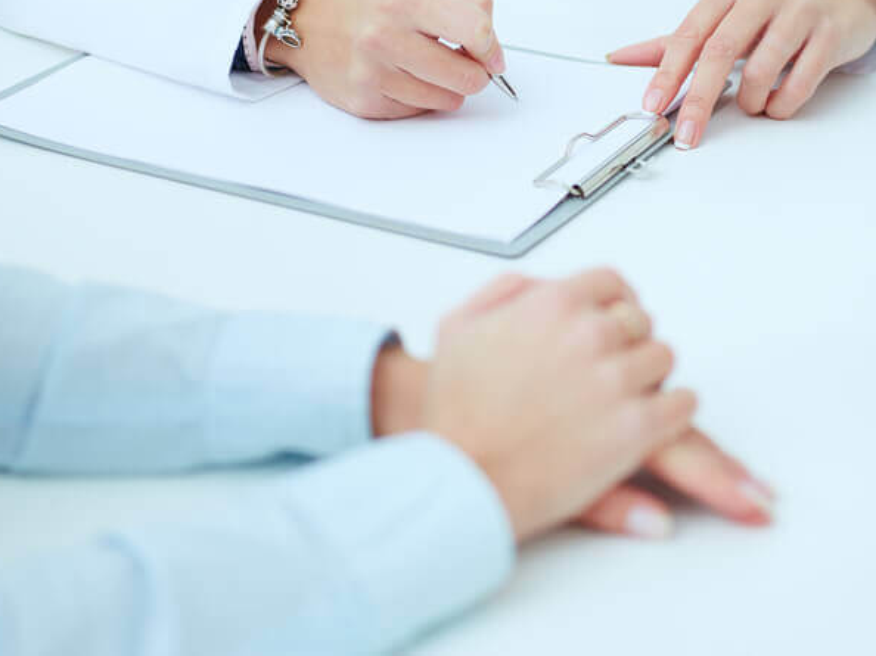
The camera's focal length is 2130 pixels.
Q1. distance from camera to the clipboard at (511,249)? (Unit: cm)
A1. I'd estimate 84.8 centimetres.

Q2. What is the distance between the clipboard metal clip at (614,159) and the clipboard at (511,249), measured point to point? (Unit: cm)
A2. 8.4 centimetres or so.

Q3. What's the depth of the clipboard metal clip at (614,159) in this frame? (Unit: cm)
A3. Depth: 91.1 centimetres.

